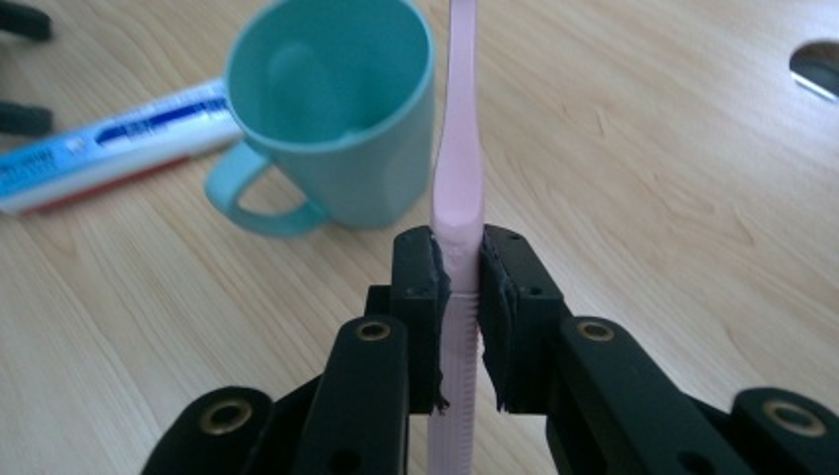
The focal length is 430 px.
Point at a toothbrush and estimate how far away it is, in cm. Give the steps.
Pixel: (458, 173)
Edge pixels: (435, 237), (481, 237)
Size in pixels = 481 − 435 = 46 px
Actual size ≈ 1.0 cm
Depth = focal length × actual size / size in pixels = 430 × 1.0 / 46 = 9.3 cm
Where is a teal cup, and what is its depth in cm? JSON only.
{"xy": [331, 72], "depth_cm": 22.0}
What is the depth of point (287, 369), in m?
0.23
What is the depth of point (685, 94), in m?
0.27
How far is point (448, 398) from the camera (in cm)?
9.8
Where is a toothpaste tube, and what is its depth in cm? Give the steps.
Pixel: (74, 163)
Edge pixels: (102, 120), (124, 180)
Size in pixels = √((124 − 102)² + (180 − 120)²) = 64 px
Actual size ≈ 3.8 cm
Depth = focal length × actual size / size in pixels = 430 × 3.8 / 64 = 25.5 cm
